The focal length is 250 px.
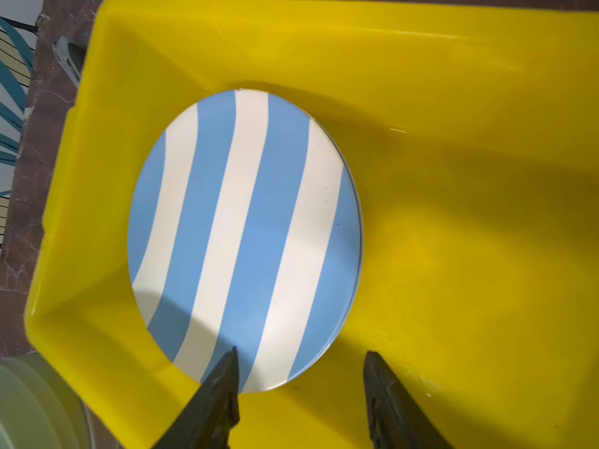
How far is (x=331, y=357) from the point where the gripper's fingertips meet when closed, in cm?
11.8

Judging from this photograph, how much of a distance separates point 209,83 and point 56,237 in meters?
0.172

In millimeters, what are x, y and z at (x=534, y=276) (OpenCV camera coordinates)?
(143, 29, 154)

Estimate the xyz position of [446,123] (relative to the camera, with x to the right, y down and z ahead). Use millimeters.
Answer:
(89, -57, 151)

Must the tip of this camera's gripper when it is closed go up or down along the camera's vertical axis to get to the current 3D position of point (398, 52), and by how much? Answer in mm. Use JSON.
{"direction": "up", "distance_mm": 117}

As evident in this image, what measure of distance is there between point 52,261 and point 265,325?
0.168 meters

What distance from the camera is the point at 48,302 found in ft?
0.642

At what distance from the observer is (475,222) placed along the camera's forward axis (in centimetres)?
16.6

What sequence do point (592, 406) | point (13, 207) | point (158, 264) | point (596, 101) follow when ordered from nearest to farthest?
1. point (596, 101)
2. point (592, 406)
3. point (158, 264)
4. point (13, 207)

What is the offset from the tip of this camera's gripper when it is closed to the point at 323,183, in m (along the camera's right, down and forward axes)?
(0.016, -0.073, 0.065)

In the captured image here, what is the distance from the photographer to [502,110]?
118mm

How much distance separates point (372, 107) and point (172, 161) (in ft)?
0.539

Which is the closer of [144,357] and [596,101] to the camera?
[596,101]

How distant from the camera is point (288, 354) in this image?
0.167m

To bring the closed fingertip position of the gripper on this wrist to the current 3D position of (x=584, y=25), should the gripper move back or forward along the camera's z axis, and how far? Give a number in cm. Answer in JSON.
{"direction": "back", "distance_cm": 1.8}

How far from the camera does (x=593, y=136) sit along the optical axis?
11.3 cm

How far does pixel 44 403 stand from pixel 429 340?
0.293m

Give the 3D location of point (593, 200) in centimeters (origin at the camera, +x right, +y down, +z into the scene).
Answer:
(16.9, -1.3, 14.5)

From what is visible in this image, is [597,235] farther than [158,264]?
No

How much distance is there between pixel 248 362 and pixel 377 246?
0.121 metres

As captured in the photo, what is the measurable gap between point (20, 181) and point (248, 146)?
1.529 feet

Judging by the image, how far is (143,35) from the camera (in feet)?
0.608

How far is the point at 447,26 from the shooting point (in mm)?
92

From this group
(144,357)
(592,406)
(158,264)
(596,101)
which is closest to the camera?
(596,101)

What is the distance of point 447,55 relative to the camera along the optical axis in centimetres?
9.8

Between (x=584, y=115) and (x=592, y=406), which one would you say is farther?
(x=592, y=406)

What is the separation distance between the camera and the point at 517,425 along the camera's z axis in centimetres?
15.6
